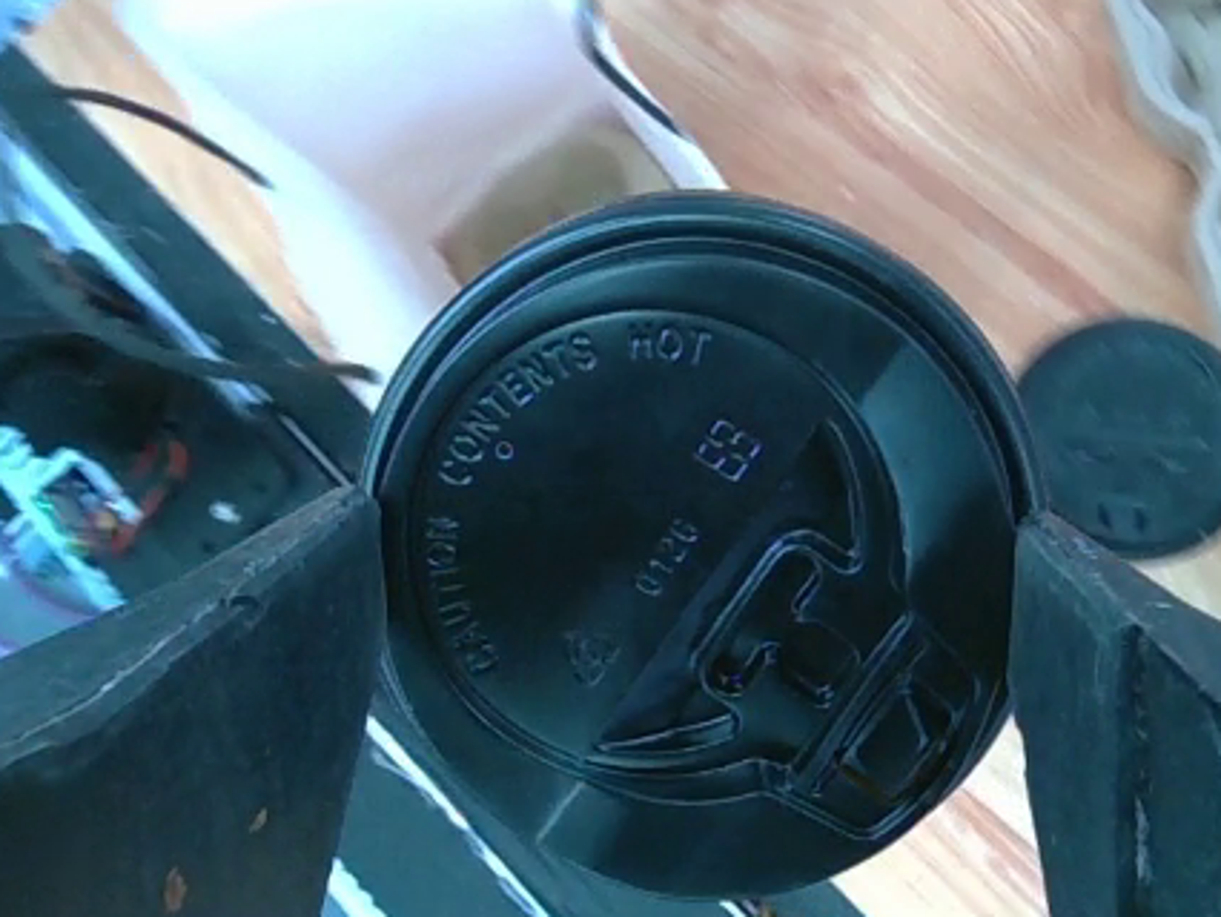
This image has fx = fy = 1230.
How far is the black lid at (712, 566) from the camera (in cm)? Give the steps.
Actual span: about 8.4 cm
Edges: (661, 194), (757, 893)
Span in the image = sqrt((757 - 661)^2 + (893 - 194)^2) = 706 px
Depth = focal length * actual span / span in the image = 1230 * 8.4 / 706 = 14.6 cm
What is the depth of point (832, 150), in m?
0.606
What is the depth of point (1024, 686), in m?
0.131
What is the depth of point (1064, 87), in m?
0.589
